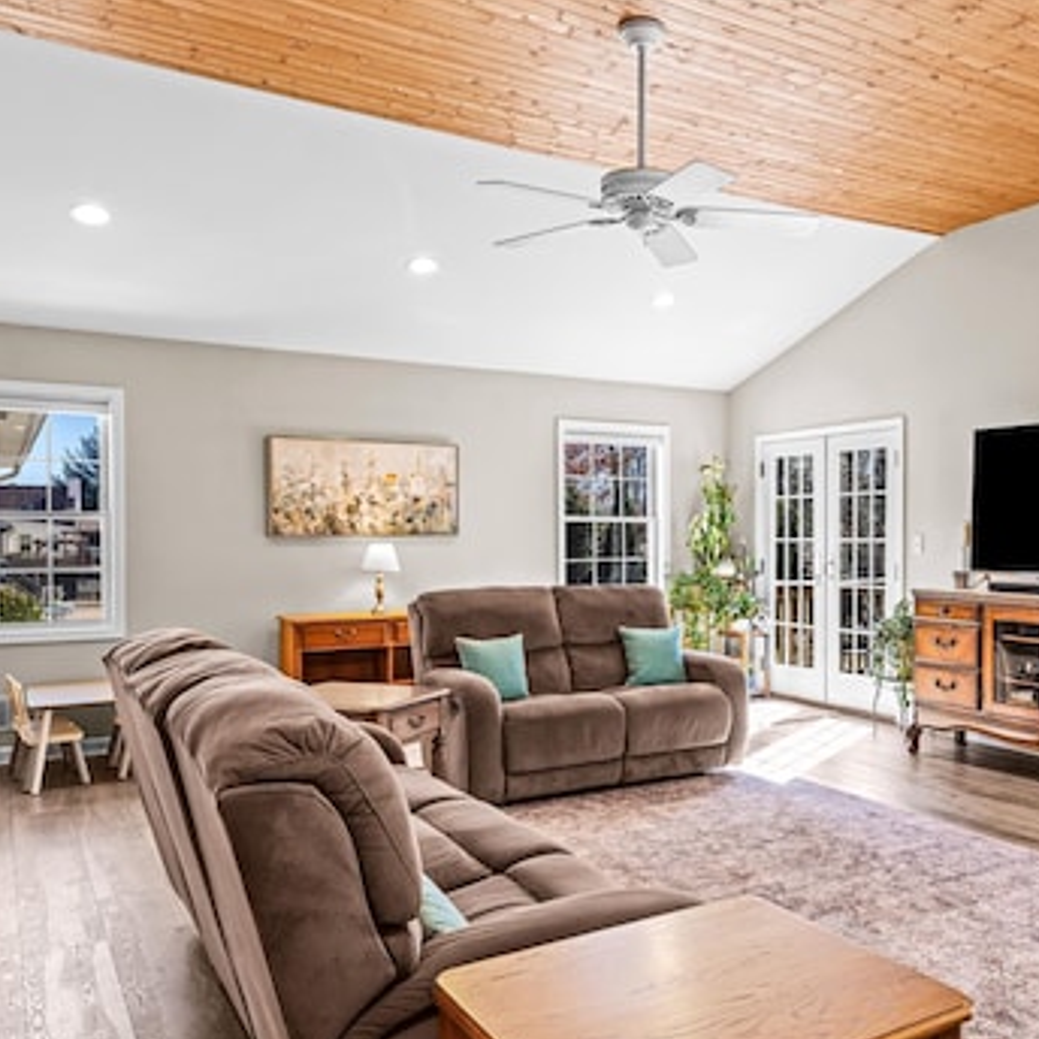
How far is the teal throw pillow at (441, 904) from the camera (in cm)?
208.0
